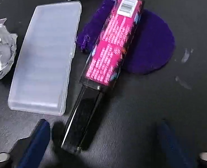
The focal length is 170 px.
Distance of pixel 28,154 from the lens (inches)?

around 3.0 inches

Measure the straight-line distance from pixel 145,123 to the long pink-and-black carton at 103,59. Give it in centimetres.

around 5.6 centimetres

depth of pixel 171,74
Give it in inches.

around 5.2 inches

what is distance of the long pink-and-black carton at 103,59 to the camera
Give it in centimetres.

around 11.2 centimetres

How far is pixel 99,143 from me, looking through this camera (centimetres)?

around 11.9 centimetres

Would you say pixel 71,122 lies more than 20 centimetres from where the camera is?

no

